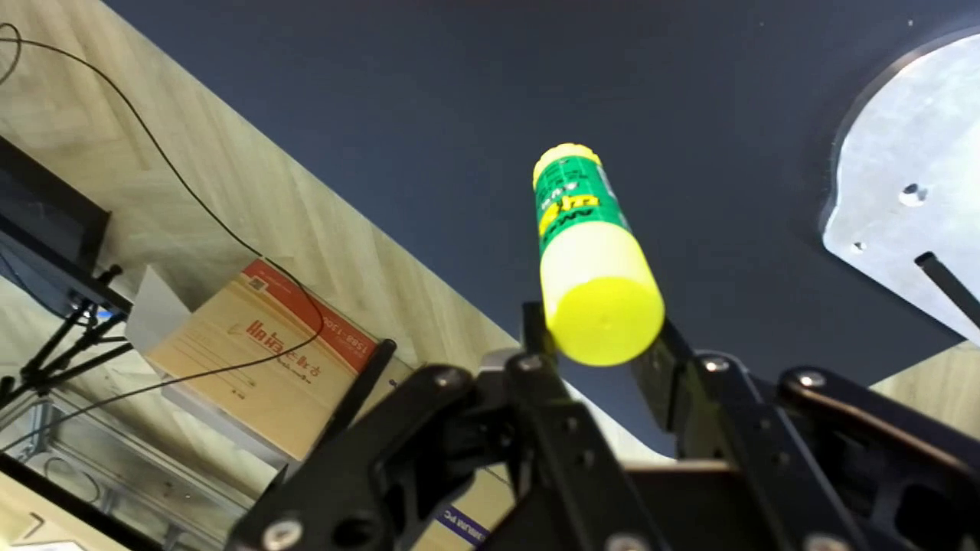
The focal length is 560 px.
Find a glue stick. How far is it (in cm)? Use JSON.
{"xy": [601, 307], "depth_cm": 14.1}
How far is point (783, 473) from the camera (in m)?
0.086
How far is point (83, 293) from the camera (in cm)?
163.1
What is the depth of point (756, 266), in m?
0.436
